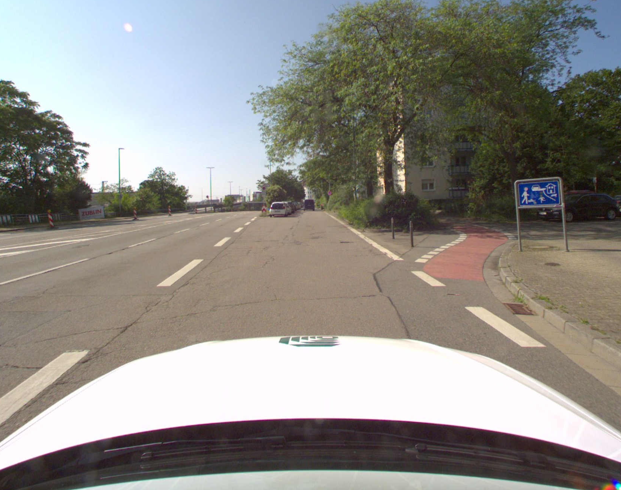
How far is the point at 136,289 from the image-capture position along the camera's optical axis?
20.4 ft

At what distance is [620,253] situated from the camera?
8.30 metres

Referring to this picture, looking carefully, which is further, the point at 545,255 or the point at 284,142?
the point at 284,142

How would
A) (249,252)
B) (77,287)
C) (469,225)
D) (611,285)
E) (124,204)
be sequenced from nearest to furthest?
(611,285), (77,287), (249,252), (469,225), (124,204)

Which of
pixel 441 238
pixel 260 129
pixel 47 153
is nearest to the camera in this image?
pixel 441 238

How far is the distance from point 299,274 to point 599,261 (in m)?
6.11

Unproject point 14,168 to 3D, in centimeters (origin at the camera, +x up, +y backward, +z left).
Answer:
(916, -4205, 3572)

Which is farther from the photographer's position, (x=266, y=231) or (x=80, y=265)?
(x=266, y=231)

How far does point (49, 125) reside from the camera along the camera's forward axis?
33.1 metres

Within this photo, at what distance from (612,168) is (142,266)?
86.2 feet

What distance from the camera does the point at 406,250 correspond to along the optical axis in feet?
35.2

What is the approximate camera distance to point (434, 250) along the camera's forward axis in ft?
34.7

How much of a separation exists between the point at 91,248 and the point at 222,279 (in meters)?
7.63

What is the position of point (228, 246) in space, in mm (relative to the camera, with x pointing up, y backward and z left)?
(-30, -12154, 2746)

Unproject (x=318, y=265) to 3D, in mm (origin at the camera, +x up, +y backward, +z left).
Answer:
(-433, -8510, -166)

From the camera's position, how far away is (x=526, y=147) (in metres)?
32.4

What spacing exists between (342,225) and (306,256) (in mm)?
11857

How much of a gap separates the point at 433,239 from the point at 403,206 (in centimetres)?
497

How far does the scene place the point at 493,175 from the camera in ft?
113

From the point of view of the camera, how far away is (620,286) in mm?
5534

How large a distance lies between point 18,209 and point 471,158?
164ft

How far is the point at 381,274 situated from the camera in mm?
7493

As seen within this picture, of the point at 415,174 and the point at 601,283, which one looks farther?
the point at 415,174
